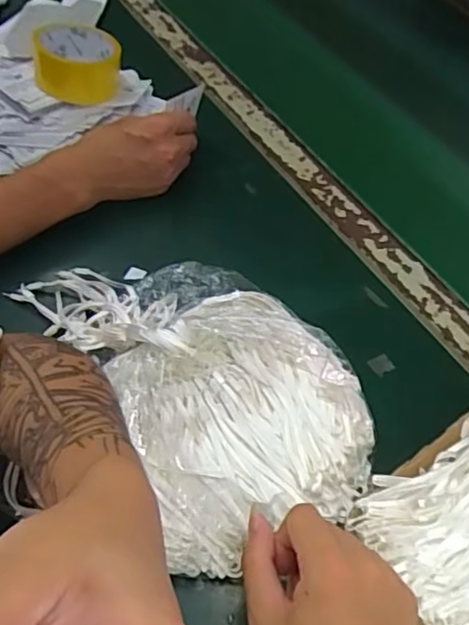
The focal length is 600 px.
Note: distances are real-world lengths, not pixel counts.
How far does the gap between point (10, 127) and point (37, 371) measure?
1.326ft

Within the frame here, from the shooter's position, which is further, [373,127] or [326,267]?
[373,127]

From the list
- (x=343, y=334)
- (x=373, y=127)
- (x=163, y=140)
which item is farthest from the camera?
(x=373, y=127)

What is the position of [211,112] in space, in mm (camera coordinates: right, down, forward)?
(-26, -236, 724)

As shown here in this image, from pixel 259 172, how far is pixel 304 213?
75 millimetres

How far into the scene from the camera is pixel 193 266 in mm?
540

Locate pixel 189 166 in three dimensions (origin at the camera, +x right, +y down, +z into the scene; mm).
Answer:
(-48, -158, 664)

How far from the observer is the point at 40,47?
25.78 inches

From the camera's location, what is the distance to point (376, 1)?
0.953 metres

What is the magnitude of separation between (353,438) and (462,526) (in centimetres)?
10.1

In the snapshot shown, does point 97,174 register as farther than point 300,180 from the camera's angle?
No

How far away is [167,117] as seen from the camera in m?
0.596

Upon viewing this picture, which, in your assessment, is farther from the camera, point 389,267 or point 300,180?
point 300,180

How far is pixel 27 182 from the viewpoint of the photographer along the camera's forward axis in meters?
0.555

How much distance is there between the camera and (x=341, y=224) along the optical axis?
0.622m

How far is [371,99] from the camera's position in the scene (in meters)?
0.989

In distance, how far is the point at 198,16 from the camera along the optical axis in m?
1.128

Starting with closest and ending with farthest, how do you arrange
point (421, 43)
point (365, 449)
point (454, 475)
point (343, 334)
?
point (454, 475) < point (365, 449) < point (343, 334) < point (421, 43)

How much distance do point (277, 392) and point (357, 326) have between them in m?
0.115

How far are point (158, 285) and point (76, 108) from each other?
259 millimetres

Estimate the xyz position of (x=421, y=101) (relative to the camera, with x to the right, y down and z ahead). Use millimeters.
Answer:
(282, -318, 913)

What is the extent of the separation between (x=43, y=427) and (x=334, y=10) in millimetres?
904

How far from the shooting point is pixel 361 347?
1.741 feet
